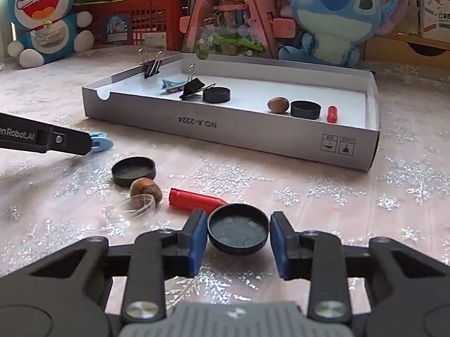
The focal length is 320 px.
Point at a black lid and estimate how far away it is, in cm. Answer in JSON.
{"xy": [237, 228], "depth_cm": 15.5}
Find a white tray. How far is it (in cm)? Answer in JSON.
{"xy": [129, 99], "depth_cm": 30.1}
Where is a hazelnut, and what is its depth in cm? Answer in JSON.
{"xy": [144, 185], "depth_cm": 19.7}
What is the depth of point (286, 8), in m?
0.559
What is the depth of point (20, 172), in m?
0.229
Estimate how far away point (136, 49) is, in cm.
68.6
